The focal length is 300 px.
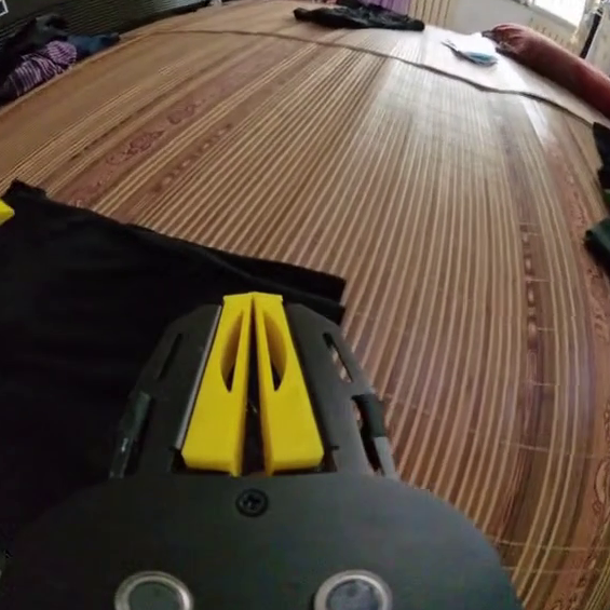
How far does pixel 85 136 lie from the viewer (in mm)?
416

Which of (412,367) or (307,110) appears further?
(307,110)

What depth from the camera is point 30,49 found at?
0.505m

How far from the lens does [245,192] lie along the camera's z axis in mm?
365

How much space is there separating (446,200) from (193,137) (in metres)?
0.400

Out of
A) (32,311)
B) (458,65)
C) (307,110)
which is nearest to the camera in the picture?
(32,311)

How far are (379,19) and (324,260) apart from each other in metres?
1.392

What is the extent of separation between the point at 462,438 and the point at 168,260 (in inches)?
12.43

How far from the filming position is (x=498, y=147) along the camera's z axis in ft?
1.592

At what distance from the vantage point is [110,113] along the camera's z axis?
459 millimetres

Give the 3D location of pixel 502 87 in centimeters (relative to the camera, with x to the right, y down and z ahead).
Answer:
(62.1, -59.9, 66.1)

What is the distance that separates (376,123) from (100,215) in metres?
0.471

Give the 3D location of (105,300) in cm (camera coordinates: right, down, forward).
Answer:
(-19.0, 0.1, 25.2)

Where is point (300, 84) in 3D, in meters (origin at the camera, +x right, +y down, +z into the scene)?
(0.006, -0.461, 0.540)

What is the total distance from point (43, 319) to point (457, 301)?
0.430m

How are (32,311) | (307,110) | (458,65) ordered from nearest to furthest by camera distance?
(32,311), (307,110), (458,65)

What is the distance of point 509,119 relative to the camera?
0.552 meters

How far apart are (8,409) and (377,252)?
1.358ft

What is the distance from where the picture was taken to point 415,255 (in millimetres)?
336

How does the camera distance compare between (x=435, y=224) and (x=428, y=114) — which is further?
(x=428, y=114)

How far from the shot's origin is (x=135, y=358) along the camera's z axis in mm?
234

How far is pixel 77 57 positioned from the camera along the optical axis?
649 mm

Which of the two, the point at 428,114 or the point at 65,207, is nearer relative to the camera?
the point at 65,207
